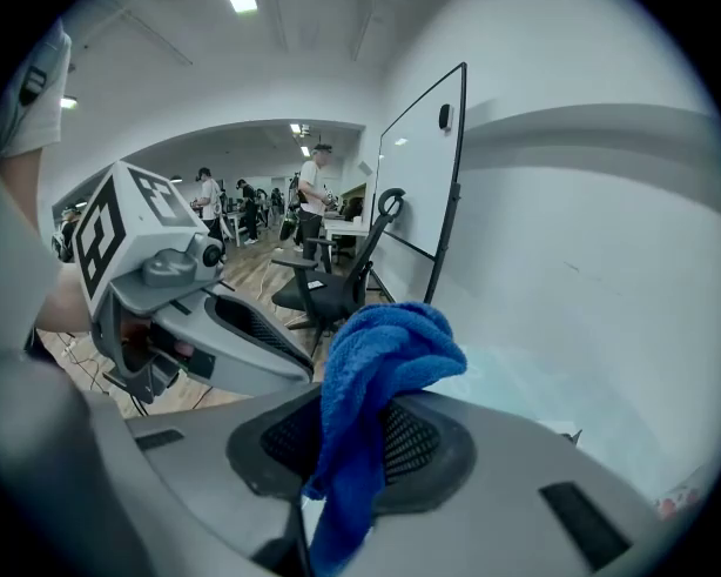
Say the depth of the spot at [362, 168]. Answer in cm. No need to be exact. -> 228 centimetres
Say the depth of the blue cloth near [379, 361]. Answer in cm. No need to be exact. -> 8 centimetres
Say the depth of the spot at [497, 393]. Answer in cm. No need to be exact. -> 26 centimetres
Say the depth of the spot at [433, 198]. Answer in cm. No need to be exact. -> 73 centimetres
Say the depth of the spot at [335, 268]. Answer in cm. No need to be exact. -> 277 centimetres
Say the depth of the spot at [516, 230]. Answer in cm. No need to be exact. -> 62 centimetres
